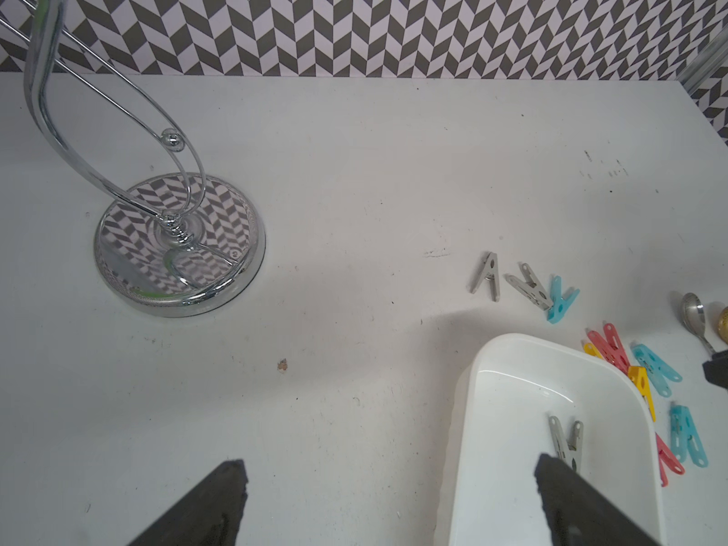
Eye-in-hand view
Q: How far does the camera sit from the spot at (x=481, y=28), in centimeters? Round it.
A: The spot at (x=481, y=28) sits about 47 cm away.
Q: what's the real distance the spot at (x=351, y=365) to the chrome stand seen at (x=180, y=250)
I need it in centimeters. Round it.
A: About 20 cm apart.
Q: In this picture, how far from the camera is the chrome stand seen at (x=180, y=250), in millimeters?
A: Roughly 311 mm.
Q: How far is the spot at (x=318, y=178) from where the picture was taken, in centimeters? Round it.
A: Approximately 40 cm.
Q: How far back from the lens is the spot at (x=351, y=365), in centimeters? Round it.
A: About 30 cm.
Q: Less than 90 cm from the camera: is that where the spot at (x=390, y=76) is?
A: Yes
